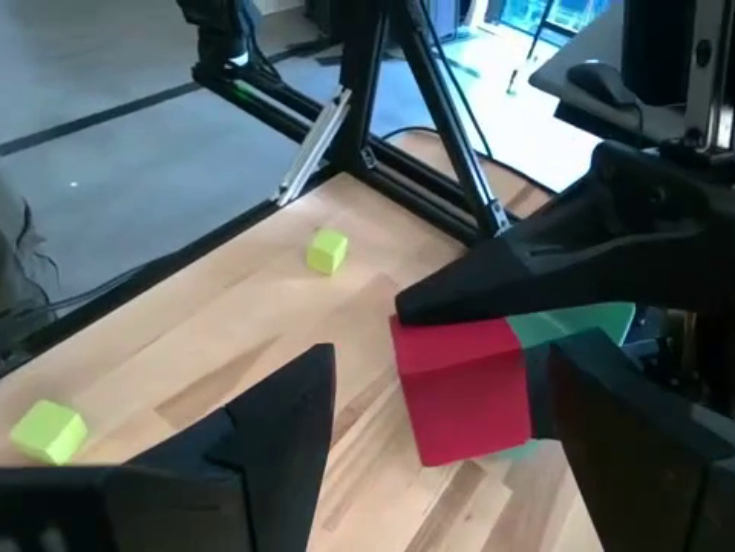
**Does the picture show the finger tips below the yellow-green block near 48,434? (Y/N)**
N.

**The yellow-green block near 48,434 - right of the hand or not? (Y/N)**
N.

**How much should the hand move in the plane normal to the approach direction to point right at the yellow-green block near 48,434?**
Left 24.2 centimetres and down 15.4 centimetres.

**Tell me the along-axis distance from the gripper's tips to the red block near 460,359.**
0.9 centimetres.

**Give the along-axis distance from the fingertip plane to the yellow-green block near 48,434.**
16.8 centimetres.

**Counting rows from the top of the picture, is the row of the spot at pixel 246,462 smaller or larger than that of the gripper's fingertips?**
Larger.

